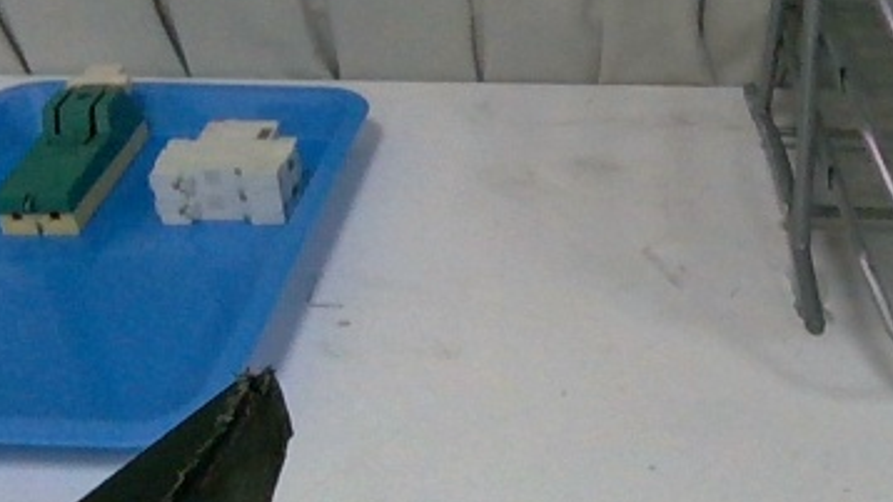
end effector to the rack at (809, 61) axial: 38.2cm
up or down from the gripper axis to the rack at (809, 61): down
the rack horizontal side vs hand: right
